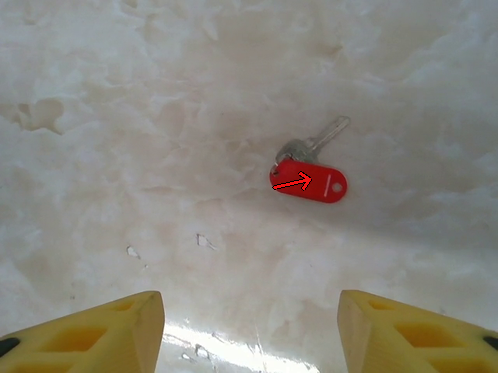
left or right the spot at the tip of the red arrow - Right.
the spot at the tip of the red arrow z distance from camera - 192 mm.
